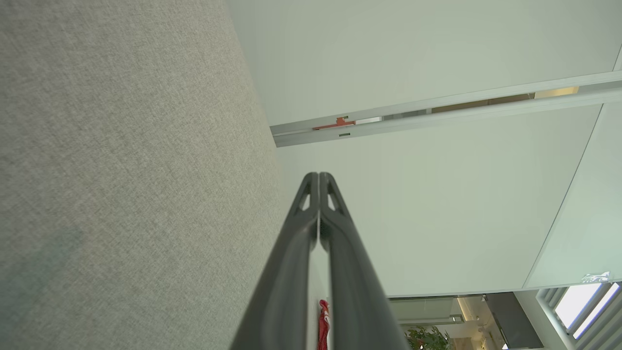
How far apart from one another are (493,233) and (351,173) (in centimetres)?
62.7

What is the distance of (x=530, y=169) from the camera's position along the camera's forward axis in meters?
0.748

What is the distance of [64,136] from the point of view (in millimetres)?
123

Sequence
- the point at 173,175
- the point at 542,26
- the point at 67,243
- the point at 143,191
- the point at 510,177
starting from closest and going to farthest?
1. the point at 67,243
2. the point at 143,191
3. the point at 173,175
4. the point at 542,26
5. the point at 510,177

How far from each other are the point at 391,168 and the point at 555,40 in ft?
1.720

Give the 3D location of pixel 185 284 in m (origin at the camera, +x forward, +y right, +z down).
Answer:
(0.192, -0.104, 0.097)

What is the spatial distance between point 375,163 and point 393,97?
220 mm

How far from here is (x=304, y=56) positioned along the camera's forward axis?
64.5 cm

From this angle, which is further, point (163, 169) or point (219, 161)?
point (219, 161)

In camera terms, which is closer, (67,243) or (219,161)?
(67,243)

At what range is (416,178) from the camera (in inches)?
31.83

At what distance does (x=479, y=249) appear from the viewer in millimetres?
962

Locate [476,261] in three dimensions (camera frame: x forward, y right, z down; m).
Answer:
(1.002, 0.718, 0.412)

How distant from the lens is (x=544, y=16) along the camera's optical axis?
0.529 meters

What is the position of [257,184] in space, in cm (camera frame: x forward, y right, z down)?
(33.9, -7.8, 2.6)

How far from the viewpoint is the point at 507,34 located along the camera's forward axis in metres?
0.561

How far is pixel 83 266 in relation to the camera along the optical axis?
4.91 inches

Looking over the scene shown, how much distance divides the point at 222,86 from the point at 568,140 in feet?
3.203

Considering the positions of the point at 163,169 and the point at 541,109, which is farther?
the point at 541,109

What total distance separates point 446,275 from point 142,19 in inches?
52.11

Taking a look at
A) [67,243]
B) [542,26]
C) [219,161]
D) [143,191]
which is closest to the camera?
[67,243]

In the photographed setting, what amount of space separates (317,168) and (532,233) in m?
0.883

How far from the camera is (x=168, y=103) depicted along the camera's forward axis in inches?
7.70
